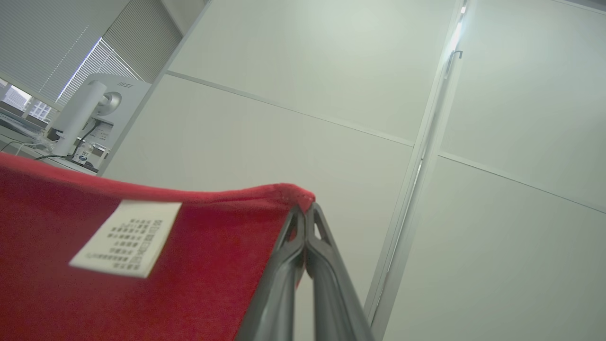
(1) Checking: how far is the spot at column 392, row 235 from my camera right now?
Solution: ~65.6 centimetres.
(2) Find out if the spot at column 197, row 119 is farther than 150 centimetres from the camera
Solution: No.
(3) Pick the nearer of the spot at column 404, row 151 and the spot at column 384, row 45.
Solution: The spot at column 404, row 151.
(4) What distance separates the spot at column 175, row 95 from the spot at column 392, row 235?
Solution: ~86.9 centimetres.
(5) Need depth of the spot at column 175, row 95 from the camera.
Solution: ~83.2 centimetres.
(6) Estimate the camera's range to the spot at column 414, row 62.
Solution: ~81.6 centimetres.
(7) From where this photo was taken, how far away is the spot at column 354, row 206?
Solution: ~68.8 centimetres.
